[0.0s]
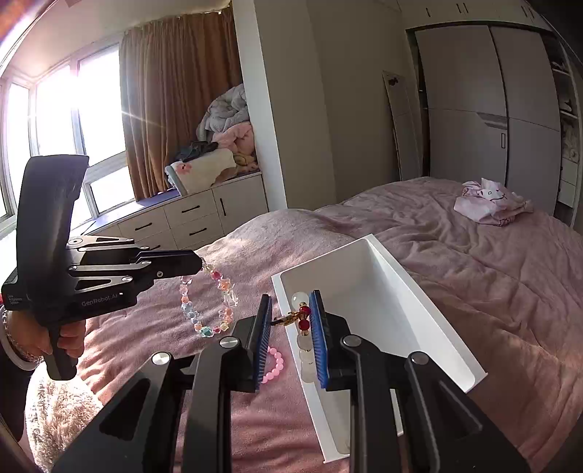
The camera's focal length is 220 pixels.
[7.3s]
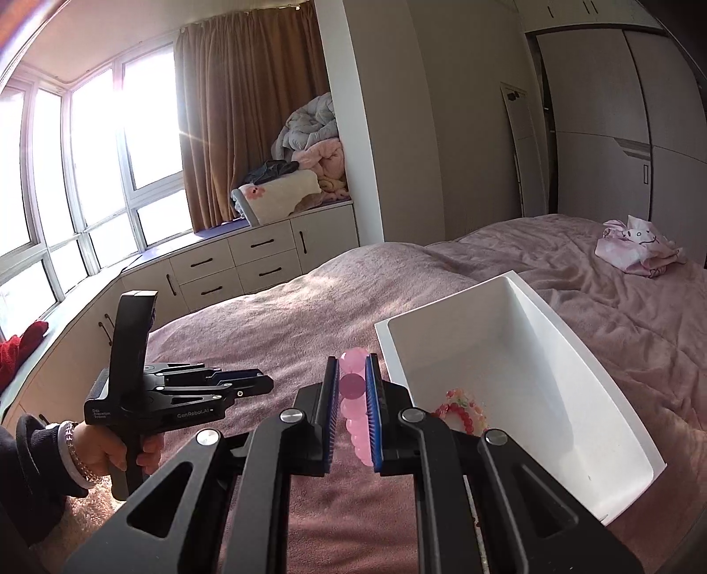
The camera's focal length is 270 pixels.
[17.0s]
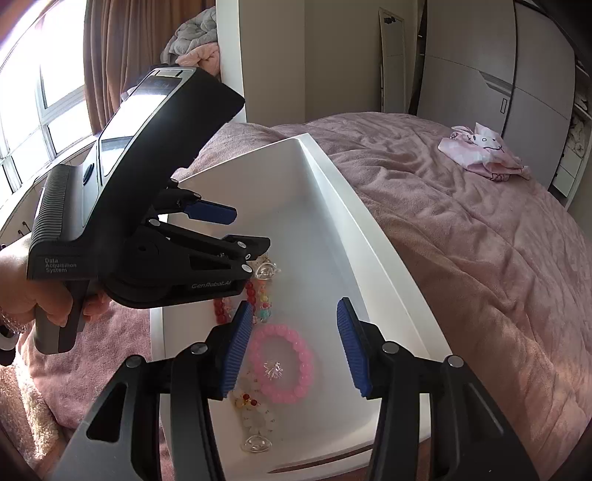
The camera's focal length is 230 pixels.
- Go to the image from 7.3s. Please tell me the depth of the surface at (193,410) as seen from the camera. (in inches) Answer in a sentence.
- The distance from the camera to the surface at (193,410) is 6.4 inches.
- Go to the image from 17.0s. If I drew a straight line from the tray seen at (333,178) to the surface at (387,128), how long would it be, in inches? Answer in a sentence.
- The 3D distance between the tray seen at (333,178) and the surface at (387,128) comes to 26.4 inches.
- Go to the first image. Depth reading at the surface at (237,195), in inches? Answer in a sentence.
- The estimated depth of the surface at (237,195) from the camera is 59.3 inches.
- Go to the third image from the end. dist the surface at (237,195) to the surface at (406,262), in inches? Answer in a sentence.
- A straight line from the surface at (237,195) to the surface at (406,262) would be 50.1 inches long.
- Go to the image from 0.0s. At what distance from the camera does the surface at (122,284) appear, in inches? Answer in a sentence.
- Measured from the camera, the surface at (122,284) is 4.3 inches away.
